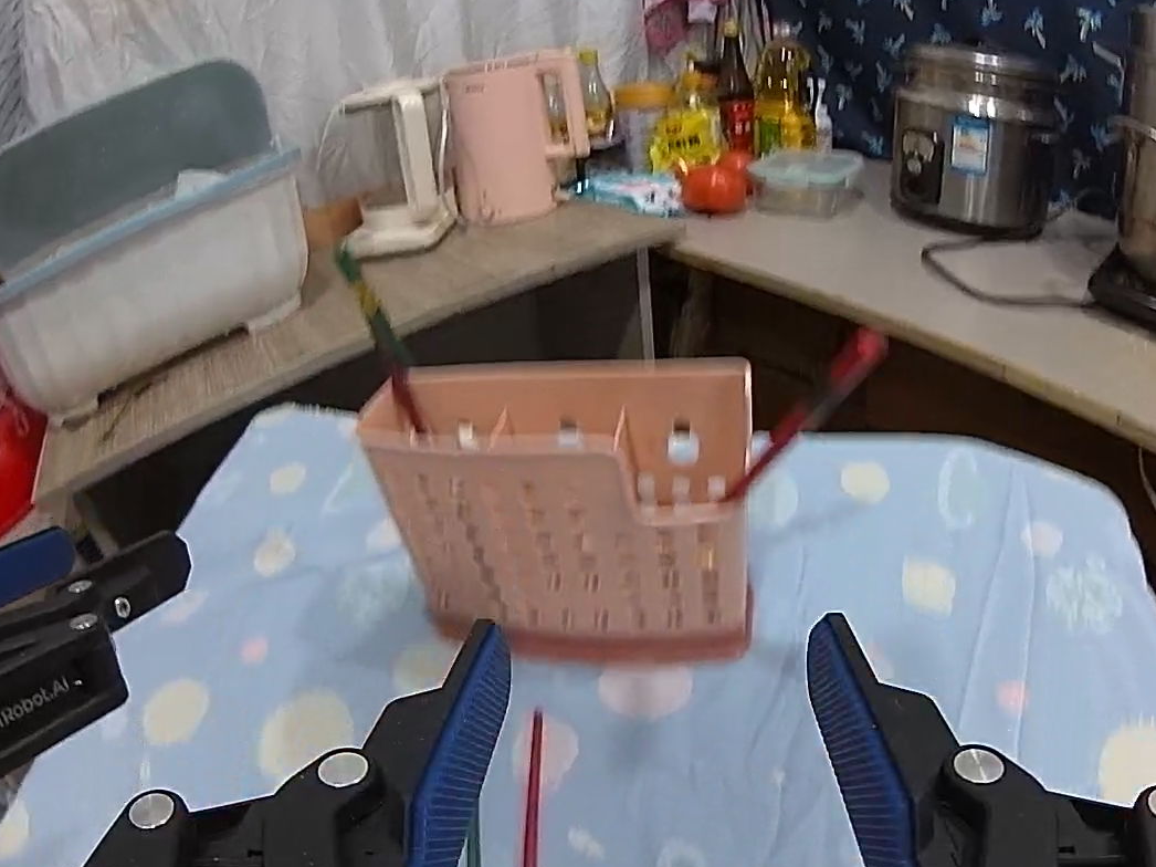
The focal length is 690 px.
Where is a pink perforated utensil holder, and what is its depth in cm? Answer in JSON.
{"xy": [558, 508], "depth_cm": 30.1}
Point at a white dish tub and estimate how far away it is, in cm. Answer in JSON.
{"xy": [214, 259], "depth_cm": 56.7}
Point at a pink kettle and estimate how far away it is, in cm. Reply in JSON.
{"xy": [497, 104], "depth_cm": 79.4}
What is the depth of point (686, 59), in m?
1.159
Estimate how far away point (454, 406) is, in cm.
35.3
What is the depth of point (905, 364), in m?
0.739
